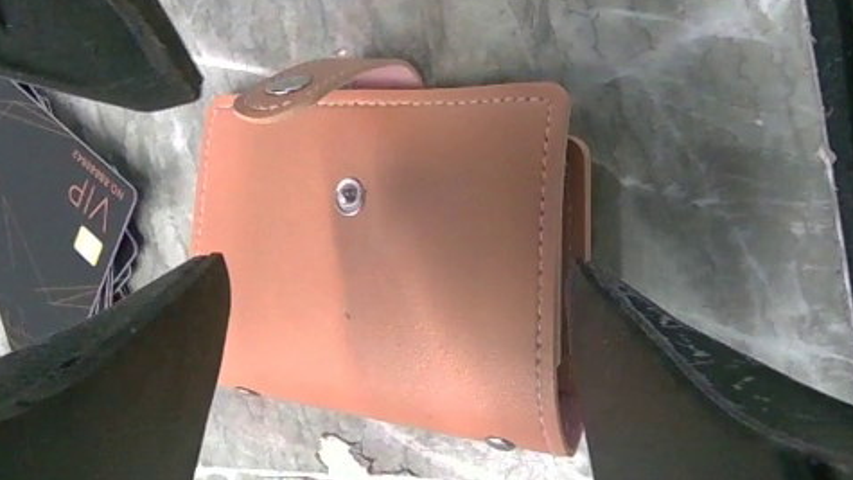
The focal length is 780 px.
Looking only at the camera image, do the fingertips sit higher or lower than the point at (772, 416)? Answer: higher
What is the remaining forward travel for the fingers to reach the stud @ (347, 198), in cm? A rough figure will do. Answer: 3
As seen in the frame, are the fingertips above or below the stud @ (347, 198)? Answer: below
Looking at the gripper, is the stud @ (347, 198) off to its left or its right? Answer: left
